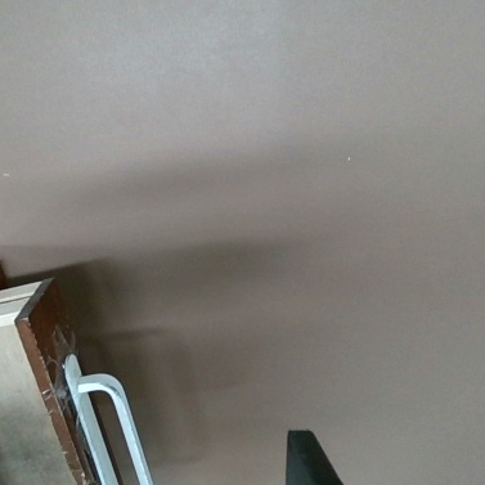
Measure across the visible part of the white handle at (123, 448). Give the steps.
Real size: about 3.7 cm
Opposite edges: (94, 458), (139, 443)
Size in pixels = sqrt((139 - 94)^2 + (458 - 443)^2) = 47 px
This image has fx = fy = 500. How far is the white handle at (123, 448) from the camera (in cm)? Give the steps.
Distance = focal length * real size / size in pixels = 500 * 3.7 / 47 = 39.4 cm
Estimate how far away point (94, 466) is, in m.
0.385
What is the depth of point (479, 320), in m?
0.522
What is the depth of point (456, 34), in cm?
43.6
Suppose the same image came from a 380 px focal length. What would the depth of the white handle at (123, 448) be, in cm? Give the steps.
Distance = focal length * real size / size in pixels = 380 * 3.7 / 47 = 29.9 cm
